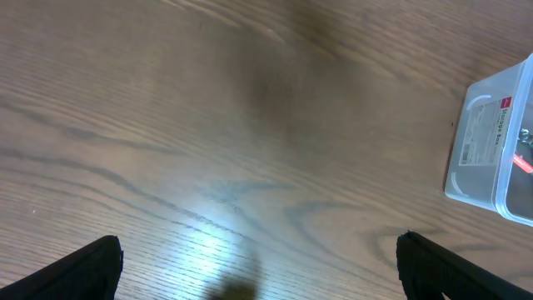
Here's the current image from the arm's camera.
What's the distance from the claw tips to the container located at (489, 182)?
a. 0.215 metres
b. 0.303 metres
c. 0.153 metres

b. 0.303 metres

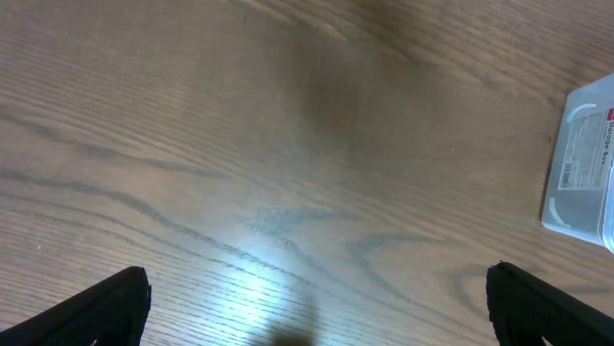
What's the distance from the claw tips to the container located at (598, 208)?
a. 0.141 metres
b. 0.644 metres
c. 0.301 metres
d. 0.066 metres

c. 0.301 metres

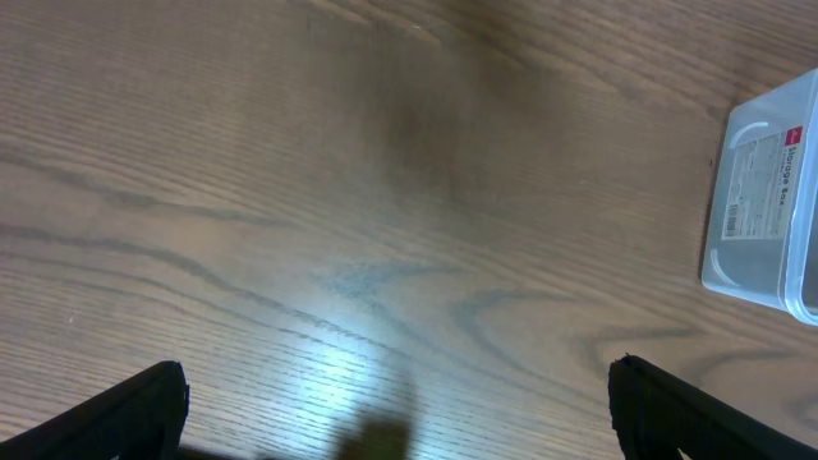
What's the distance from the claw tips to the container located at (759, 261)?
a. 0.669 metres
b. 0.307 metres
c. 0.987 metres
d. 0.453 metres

b. 0.307 metres

